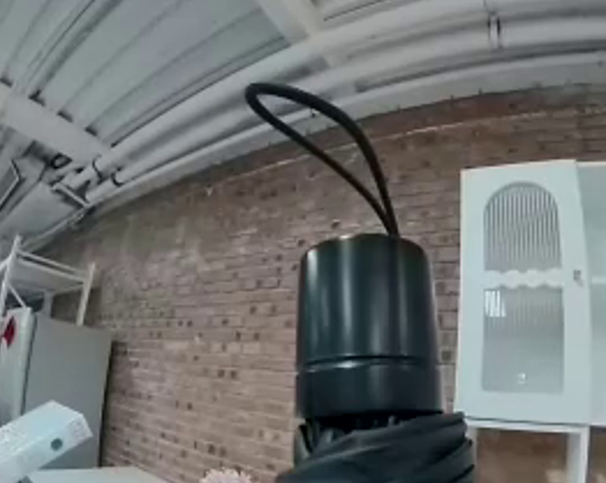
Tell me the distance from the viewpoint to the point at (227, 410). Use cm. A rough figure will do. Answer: 141 cm
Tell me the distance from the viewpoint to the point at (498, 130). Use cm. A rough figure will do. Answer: 122 cm
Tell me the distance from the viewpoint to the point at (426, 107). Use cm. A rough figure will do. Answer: 146 cm
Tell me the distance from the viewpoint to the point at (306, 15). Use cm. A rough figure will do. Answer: 146 cm
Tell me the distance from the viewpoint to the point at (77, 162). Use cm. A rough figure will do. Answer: 258 cm
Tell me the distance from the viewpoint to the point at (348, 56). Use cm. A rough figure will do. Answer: 151 cm
